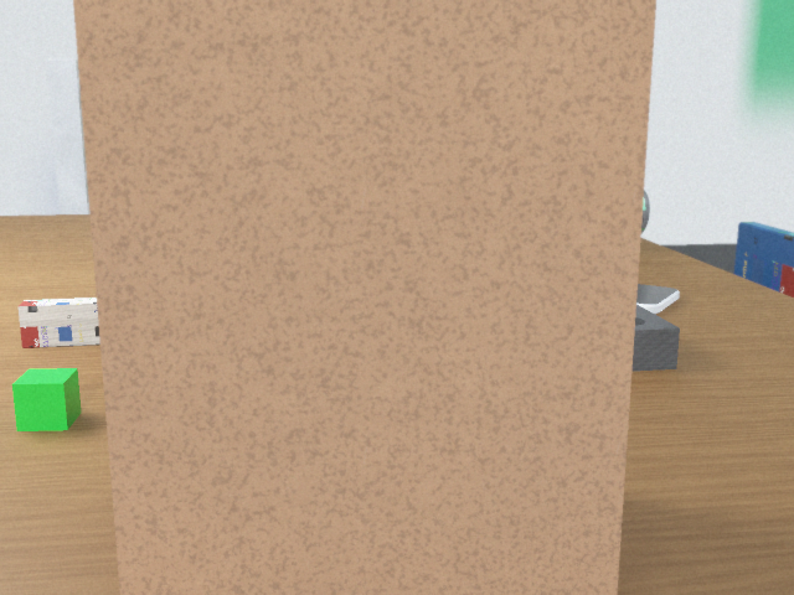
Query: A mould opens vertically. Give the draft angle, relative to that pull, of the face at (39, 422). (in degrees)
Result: 0
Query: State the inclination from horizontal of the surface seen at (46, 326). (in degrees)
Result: 90
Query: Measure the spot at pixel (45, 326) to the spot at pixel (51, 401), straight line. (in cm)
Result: 16.3
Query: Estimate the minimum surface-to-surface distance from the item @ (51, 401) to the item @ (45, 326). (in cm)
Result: 13.2
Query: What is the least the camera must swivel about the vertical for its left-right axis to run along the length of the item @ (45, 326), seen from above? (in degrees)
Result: 11
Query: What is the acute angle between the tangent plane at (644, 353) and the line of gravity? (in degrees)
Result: 0
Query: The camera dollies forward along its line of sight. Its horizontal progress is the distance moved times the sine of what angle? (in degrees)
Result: 77
